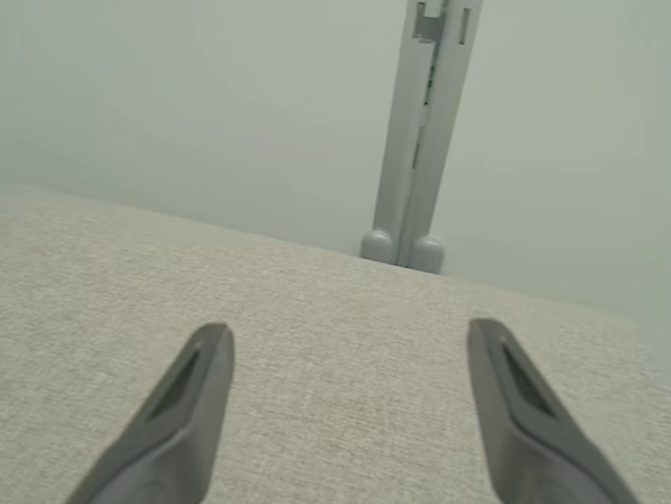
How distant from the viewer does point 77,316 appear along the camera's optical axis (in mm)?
297

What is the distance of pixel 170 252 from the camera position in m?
0.376

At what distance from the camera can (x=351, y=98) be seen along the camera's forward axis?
682 millimetres

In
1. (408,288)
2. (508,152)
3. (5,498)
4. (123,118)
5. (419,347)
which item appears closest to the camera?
(5,498)

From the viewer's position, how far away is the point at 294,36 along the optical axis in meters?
0.665

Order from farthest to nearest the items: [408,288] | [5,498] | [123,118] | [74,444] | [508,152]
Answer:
[123,118]
[508,152]
[408,288]
[74,444]
[5,498]

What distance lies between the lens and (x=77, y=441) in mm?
225

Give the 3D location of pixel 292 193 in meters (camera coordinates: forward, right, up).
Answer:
(0.747, -0.054, 0.072)

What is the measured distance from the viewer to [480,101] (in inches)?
26.15

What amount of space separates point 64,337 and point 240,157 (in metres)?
0.484

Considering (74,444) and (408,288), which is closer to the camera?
(74,444)

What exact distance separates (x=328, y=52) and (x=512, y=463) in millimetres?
636

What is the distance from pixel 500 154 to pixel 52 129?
562mm

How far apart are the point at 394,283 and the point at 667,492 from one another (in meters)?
0.194

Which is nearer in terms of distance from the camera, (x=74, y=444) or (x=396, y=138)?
(x=74, y=444)

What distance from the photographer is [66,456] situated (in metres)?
0.218

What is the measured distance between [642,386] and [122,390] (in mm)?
266

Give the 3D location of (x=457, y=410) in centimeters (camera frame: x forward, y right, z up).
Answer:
(27.2, 5.7, -7.4)

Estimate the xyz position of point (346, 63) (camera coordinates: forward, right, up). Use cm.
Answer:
(66.6, 1.2, 20.6)

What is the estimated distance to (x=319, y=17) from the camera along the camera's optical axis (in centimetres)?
65.0

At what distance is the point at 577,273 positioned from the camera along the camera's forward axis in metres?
0.728

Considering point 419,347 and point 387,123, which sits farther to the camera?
point 387,123

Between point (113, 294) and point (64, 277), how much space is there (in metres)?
0.033
